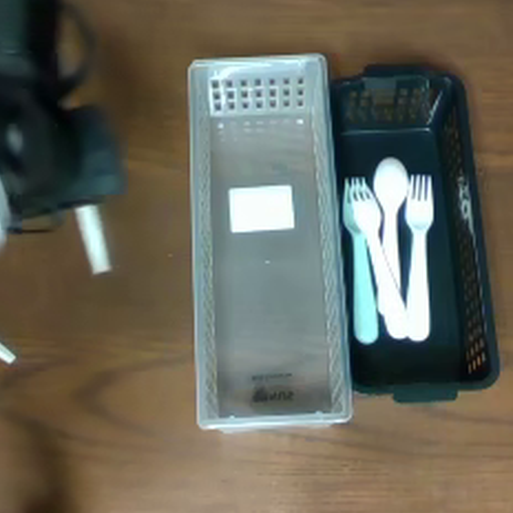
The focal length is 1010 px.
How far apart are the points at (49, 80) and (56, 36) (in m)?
0.028
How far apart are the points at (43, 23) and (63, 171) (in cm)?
10.2
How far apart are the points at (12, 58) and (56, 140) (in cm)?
7.5
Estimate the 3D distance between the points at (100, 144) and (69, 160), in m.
0.037
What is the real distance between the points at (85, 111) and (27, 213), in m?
0.083
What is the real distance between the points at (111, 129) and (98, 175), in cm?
3.4
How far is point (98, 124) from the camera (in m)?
0.708
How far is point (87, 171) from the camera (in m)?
0.707
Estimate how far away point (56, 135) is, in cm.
65.4
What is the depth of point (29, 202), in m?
0.711
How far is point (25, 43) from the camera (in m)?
0.601
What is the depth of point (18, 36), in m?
0.589
